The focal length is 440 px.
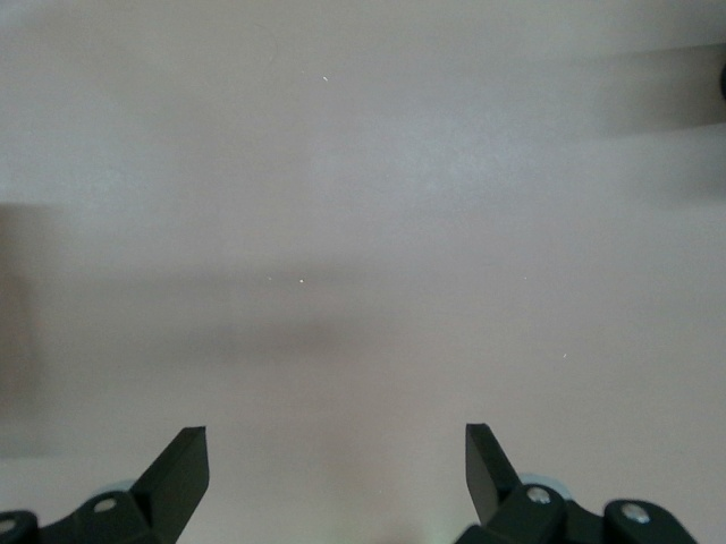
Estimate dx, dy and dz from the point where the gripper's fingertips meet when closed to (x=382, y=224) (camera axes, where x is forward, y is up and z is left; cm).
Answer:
(44.3, 12.7, -3.4)

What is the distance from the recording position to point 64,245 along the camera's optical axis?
62.8 cm

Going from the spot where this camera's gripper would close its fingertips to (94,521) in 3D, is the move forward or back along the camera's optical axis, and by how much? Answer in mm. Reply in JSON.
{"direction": "back", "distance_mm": 66}

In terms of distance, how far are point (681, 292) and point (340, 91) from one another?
54.3 centimetres

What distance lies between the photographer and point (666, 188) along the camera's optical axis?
58.3cm

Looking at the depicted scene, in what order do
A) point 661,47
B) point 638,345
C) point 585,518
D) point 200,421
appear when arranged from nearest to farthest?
point 585,518 < point 661,47 < point 638,345 < point 200,421

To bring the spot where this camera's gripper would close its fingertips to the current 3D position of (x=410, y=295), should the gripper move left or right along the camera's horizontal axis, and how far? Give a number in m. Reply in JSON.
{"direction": "right", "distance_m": 0.073}

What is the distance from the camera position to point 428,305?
24.43 inches

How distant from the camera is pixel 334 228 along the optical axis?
0.610 metres

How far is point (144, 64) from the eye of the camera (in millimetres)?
586

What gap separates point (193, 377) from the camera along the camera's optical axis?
0.651 metres

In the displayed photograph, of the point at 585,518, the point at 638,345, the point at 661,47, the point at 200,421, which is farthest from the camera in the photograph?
the point at 200,421

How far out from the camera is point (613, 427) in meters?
0.637

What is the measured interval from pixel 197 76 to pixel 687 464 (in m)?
0.890

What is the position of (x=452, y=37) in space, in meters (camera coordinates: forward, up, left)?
(0.566, 0.307, -0.112)

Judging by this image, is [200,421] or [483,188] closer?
[483,188]

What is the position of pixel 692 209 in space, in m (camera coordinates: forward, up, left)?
(0.585, 0.087, -0.440)

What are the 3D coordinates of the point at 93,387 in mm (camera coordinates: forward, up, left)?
(660, -172, 413)

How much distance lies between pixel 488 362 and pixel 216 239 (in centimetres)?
42.5

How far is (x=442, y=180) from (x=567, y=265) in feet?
0.687

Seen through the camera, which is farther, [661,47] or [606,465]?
[606,465]

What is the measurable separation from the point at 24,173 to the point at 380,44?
0.528 m

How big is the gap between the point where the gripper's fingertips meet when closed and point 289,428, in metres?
0.533

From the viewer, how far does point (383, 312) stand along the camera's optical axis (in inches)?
24.59

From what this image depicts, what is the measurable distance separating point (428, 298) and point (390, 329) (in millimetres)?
69

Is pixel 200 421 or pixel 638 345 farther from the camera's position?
pixel 200 421

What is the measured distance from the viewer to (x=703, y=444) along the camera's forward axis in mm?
636
